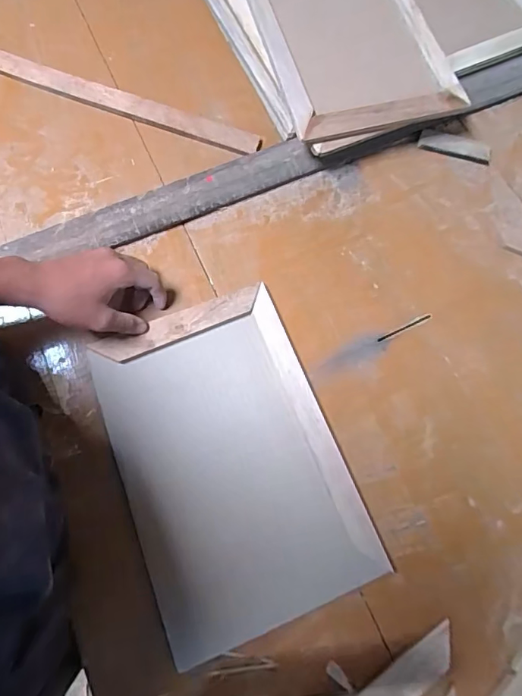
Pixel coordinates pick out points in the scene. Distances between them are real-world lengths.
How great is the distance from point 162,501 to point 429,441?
27.5 cm

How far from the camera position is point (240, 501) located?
0.510 meters

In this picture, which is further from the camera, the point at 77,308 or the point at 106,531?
the point at 106,531

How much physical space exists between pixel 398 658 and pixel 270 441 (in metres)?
0.201

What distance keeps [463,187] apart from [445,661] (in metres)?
0.479

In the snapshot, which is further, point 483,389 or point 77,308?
point 483,389

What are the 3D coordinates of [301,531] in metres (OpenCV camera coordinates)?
(0.031, 0.163, 0.511)

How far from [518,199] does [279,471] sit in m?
0.433

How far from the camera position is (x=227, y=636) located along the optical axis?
49.1 cm

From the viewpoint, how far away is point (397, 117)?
540 mm

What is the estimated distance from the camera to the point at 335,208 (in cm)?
58.1

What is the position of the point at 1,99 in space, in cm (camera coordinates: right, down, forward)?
(-34.4, -32.7, 53.9)

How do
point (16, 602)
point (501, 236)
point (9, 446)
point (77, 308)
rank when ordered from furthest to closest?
point (501, 236) > point (77, 308) > point (9, 446) > point (16, 602)

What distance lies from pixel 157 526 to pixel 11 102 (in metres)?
0.535

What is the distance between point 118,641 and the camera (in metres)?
0.476

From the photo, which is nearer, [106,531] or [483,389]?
[106,531]

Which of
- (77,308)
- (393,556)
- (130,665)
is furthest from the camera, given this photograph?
(393,556)

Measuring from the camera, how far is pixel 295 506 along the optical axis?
1.685ft

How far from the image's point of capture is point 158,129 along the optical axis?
0.559m

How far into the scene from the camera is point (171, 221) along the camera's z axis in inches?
21.15

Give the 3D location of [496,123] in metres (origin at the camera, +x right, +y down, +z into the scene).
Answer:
(0.305, -0.300, 0.630)

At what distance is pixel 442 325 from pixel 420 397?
0.085 metres

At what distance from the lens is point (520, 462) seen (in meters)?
0.560
